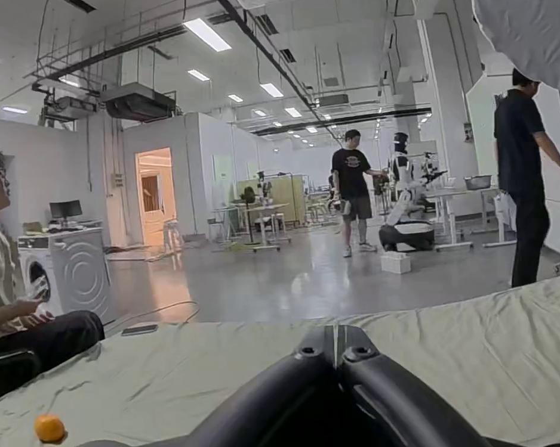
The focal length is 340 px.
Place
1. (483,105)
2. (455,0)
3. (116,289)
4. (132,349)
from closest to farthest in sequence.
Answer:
(132,349) < (483,105) < (116,289) < (455,0)

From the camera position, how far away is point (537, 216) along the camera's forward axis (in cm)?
174.3

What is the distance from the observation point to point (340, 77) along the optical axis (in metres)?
8.160

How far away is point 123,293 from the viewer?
13.188ft

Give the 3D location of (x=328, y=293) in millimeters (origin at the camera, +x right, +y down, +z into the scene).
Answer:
(445, 668, 3158)

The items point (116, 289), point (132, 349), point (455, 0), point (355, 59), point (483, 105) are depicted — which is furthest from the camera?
point (355, 59)

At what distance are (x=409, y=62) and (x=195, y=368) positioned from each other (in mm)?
8025

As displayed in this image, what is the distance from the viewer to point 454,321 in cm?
101.3

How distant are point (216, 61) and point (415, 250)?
6.759 m

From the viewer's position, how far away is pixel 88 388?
2.856 ft

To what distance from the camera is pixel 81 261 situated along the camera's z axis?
8.360 feet

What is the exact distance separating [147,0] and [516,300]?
7579 millimetres

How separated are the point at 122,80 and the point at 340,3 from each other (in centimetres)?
547.8

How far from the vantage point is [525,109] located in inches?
65.50

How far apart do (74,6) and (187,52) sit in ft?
10.074

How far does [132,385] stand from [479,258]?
136.25 inches

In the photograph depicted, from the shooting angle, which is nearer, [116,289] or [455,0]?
[116,289]

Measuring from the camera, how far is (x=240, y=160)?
830.5 centimetres

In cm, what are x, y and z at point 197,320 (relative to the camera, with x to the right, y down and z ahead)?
(-73.8, 85.7, 290.8)

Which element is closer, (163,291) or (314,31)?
(163,291)

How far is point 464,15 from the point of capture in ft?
16.877

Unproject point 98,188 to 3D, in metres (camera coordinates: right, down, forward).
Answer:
(-4.347, -0.722, 7.429)

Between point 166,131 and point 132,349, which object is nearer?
point 132,349
